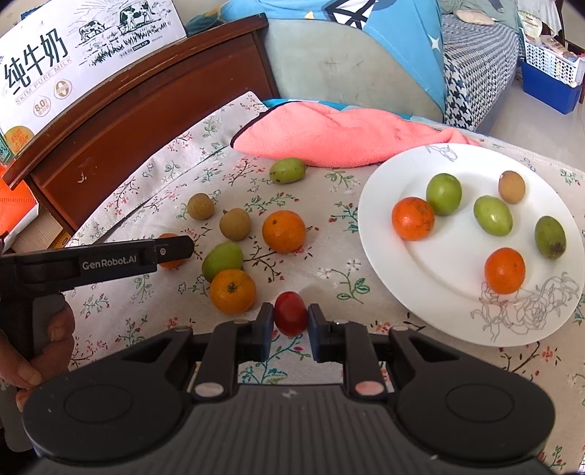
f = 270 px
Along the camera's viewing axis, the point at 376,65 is 12.2 inches out.
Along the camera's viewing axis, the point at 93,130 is 11.1 inches out.
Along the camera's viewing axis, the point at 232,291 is 6.9 inches out.
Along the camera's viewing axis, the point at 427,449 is 1.4 inches out.
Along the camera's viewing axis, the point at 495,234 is 6.3 inches out.
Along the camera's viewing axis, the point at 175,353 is 2.8 inches out.
